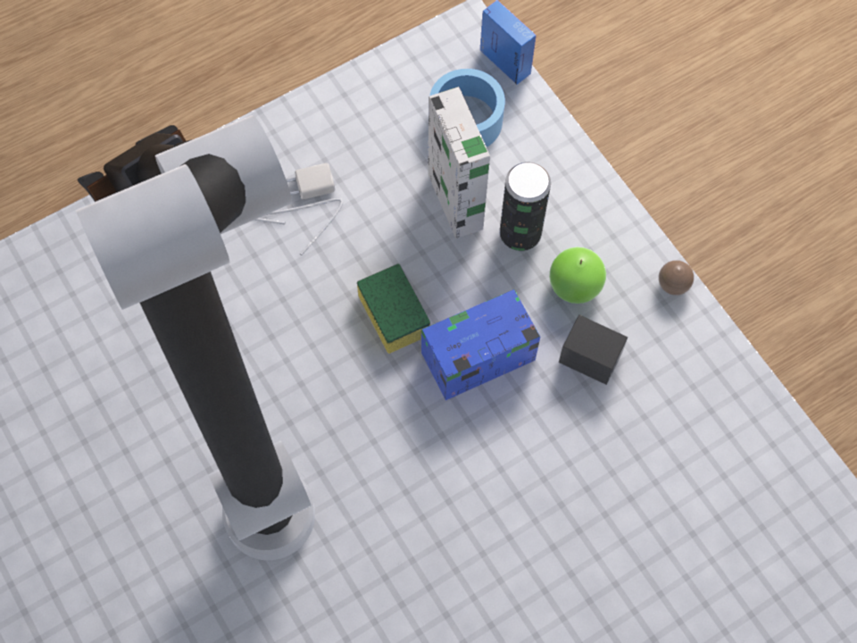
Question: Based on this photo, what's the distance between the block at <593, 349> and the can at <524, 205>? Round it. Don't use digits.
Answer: Eighteen centimetres.

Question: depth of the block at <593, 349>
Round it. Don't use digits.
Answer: One hundred fifty-one centimetres.

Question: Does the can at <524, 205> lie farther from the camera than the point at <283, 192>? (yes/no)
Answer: Yes.

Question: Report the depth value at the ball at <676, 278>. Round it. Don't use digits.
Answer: One hundred fifty-six centimetres.

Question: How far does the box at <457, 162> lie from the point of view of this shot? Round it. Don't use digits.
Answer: One hundred forty-six centimetres.

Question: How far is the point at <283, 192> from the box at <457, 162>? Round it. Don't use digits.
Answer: Forty-six centimetres.

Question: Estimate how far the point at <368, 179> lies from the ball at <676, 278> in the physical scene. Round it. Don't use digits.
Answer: Forty-one centimetres.

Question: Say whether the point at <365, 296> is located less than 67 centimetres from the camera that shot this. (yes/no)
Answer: No.

